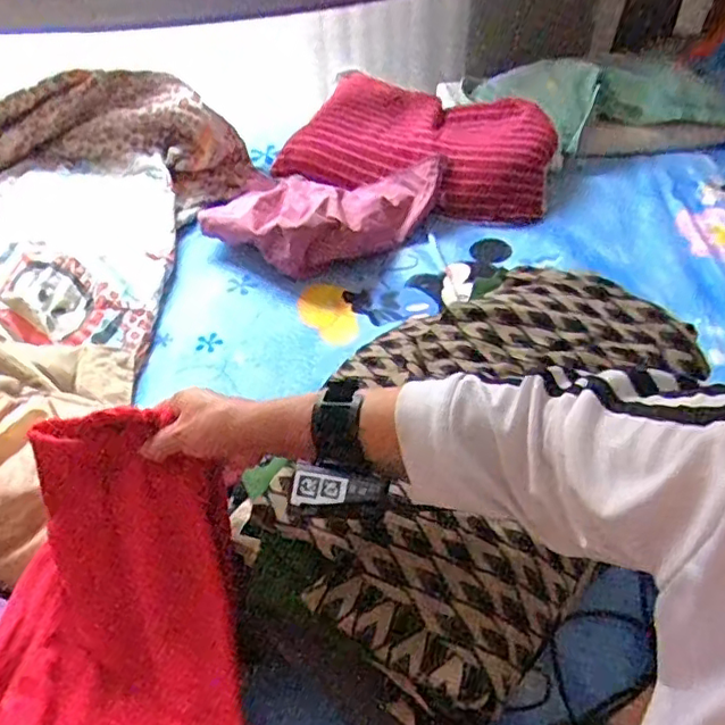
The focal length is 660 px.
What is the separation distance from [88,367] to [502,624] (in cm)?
58.0

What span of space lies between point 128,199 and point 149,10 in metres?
0.333

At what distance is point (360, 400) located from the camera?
0.482 m

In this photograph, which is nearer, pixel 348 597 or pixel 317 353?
pixel 348 597

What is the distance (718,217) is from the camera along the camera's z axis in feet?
3.519

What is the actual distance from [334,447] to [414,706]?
0.201 meters

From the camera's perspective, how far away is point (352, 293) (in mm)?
985

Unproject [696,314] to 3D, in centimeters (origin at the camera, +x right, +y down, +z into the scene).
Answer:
(48.5, -7.0, 95.9)

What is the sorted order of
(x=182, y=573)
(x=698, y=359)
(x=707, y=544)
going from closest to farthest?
(x=707, y=544) < (x=182, y=573) < (x=698, y=359)

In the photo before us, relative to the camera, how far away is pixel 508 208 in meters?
1.102

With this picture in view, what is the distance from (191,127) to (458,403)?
0.829 m

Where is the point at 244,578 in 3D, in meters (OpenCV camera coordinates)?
(-0.099, 0.183, 0.558)

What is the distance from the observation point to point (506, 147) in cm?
108.6

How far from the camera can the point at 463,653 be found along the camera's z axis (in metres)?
0.458

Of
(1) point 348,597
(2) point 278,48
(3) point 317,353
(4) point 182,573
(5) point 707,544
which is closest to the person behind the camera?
(5) point 707,544

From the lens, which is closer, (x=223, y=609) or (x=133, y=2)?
(x=223, y=609)

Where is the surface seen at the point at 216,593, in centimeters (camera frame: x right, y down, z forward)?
(-12.3, 19.5, 55.6)

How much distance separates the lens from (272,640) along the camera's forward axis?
565mm

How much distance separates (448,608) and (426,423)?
140 millimetres

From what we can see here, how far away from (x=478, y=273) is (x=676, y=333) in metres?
0.387

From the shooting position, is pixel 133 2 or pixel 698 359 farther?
pixel 133 2

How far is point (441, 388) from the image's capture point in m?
0.468

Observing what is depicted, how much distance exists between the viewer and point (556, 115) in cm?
137.8
